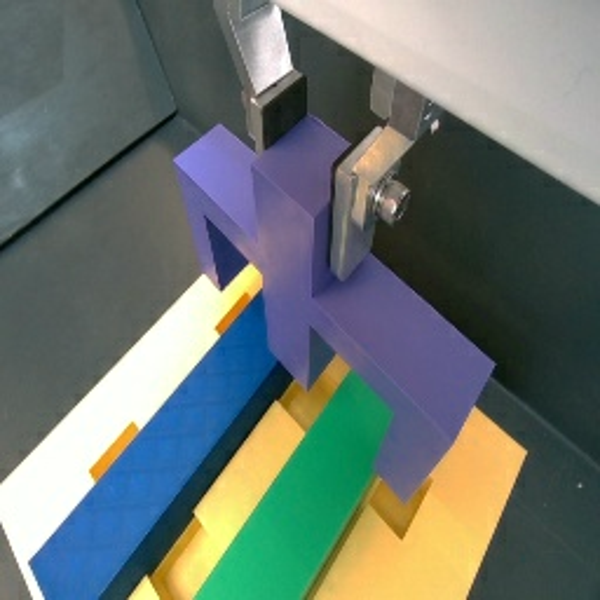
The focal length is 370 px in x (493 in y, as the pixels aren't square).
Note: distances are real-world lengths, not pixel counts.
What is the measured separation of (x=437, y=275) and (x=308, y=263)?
184 mm

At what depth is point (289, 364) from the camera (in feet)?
0.696

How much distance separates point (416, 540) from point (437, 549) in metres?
0.011

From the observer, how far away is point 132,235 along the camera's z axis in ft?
1.259

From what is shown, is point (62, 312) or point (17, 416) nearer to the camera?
point (17, 416)

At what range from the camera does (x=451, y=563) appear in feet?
0.631

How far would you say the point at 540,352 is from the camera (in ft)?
0.844

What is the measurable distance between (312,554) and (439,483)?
0.084 m

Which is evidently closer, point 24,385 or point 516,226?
point 516,226

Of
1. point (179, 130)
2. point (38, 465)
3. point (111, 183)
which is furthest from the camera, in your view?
point (179, 130)

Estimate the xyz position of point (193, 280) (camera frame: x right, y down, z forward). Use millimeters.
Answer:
(-97, -14, 354)

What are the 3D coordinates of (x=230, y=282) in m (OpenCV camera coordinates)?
(-0.045, -0.009, 0.265)

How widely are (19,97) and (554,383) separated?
54.4cm

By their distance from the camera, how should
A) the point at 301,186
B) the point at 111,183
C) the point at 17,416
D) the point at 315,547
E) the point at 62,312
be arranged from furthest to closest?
the point at 111,183 > the point at 62,312 > the point at 17,416 > the point at 315,547 > the point at 301,186

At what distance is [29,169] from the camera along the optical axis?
15.53 inches

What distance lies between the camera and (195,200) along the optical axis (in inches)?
8.23

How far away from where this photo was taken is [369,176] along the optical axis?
0.392ft

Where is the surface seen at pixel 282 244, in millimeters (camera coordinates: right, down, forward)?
(-5, -17, 154)

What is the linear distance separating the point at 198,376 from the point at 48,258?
0.858ft

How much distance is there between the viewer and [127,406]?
0.240 metres

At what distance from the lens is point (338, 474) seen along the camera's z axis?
0.190 metres

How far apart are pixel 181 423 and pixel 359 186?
0.144 metres

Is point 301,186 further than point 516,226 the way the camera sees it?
No
